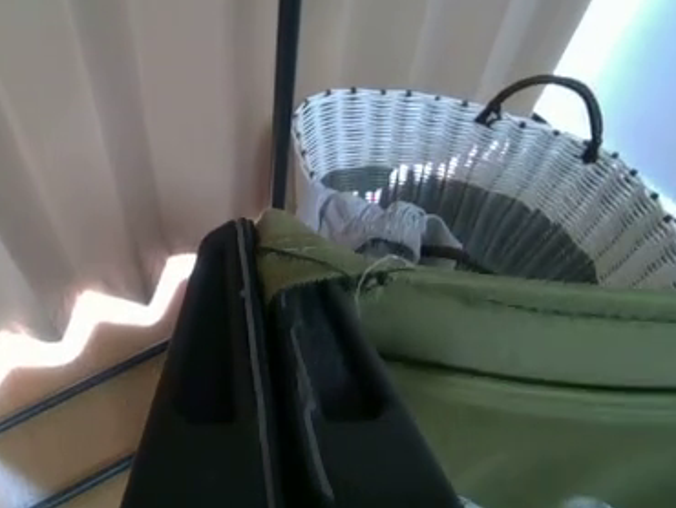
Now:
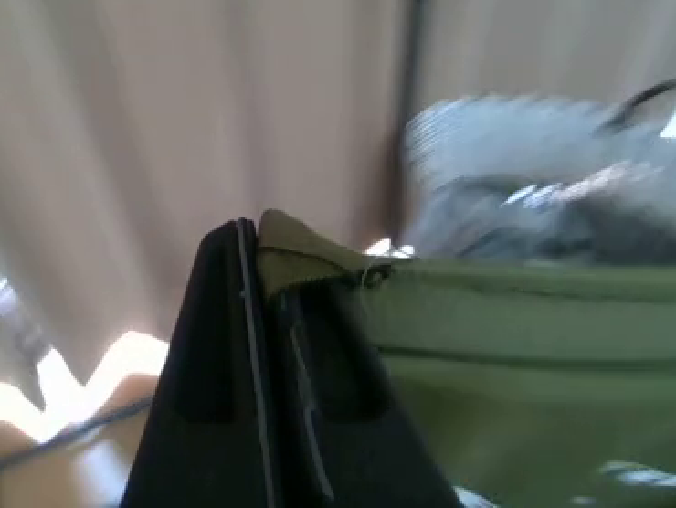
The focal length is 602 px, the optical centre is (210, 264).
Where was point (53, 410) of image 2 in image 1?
out of view
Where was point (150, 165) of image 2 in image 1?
[16, 160]
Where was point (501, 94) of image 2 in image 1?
[378, 82]
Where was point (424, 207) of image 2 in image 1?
[309, 203]
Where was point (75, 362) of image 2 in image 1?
out of view
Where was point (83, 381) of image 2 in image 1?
out of view
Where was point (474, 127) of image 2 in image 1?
[352, 118]
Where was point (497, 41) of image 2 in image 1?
[373, 30]
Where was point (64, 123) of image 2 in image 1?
out of view
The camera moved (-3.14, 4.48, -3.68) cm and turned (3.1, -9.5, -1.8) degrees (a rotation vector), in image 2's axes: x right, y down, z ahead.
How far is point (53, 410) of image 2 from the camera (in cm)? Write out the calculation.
Match in image 1: out of view, so can't triangulate
Estimated depth ≈ 112.9 cm
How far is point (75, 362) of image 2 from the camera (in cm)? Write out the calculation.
Match in image 1: out of view, so can't triangulate
Estimated depth ≈ 109.3 cm
